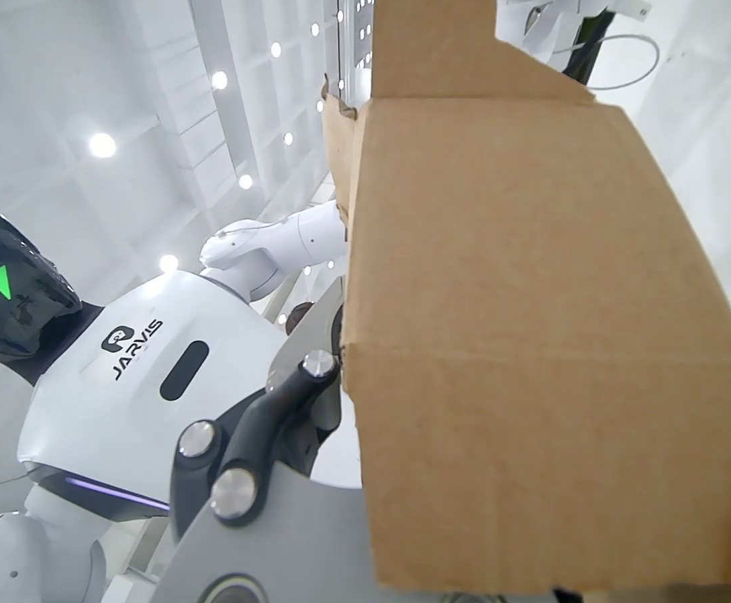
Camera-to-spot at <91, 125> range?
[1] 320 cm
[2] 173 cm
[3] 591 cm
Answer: [1]
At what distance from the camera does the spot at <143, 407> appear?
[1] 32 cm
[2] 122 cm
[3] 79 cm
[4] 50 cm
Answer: [1]
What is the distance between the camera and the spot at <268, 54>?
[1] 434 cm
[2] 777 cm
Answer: [1]
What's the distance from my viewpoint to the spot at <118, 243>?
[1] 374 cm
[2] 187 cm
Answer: [1]
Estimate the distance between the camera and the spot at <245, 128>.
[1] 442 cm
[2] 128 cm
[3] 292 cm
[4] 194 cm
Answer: [1]
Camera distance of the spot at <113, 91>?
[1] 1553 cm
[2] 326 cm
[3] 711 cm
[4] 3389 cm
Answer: [2]
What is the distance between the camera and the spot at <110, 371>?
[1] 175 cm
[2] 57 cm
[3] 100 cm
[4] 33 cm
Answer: [4]
